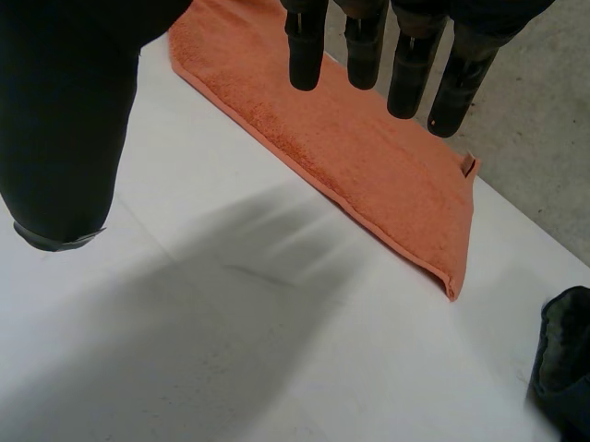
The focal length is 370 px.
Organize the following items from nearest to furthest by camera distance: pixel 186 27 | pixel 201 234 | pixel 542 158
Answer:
1. pixel 201 234
2. pixel 186 27
3. pixel 542 158

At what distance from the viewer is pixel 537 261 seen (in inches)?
17.70

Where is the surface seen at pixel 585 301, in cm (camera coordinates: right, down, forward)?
(26.1, 7.2, 32.7)

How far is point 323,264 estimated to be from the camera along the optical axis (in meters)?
0.244

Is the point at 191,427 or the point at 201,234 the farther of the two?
the point at 201,234

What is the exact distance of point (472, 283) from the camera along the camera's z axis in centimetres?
32.6

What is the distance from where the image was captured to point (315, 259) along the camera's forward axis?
9.59 inches

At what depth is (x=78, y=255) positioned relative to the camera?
16.6cm

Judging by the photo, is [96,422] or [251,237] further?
[251,237]

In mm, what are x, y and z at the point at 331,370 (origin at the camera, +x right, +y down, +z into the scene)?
(19, 78, 190)

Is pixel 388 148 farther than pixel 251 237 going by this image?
Yes

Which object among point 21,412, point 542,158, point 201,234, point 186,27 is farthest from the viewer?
point 542,158

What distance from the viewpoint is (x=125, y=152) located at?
0.745 ft

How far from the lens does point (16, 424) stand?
0.385ft

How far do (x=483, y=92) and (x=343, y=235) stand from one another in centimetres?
43.2

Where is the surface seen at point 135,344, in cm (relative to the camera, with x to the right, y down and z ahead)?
(-6.7, 5.2, 15.2)

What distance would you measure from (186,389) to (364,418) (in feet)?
0.292

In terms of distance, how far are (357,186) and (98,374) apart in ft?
0.837

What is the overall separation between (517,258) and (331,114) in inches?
10.71

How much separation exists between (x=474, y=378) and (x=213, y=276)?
18.3 cm

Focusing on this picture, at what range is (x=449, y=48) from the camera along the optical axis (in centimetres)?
56.3

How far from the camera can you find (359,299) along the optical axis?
0.238 metres

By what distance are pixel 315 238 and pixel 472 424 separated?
5.77 inches
